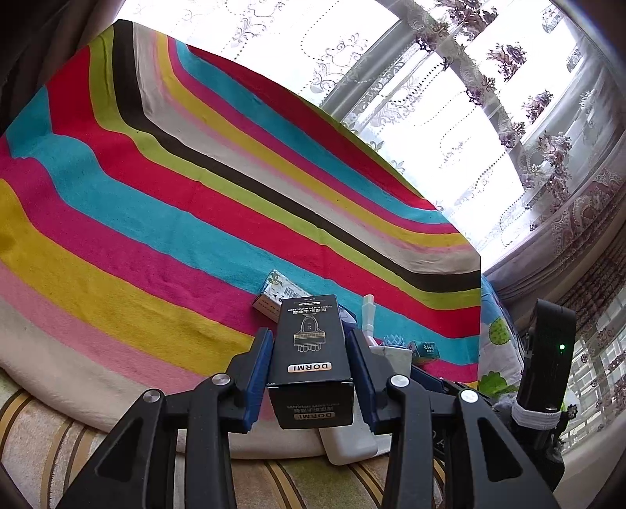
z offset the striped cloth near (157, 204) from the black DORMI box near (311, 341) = 9.3 centimeters
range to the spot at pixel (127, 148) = 20.7 centimeters
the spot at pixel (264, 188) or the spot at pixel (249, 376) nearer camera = the spot at pixel (249, 376)
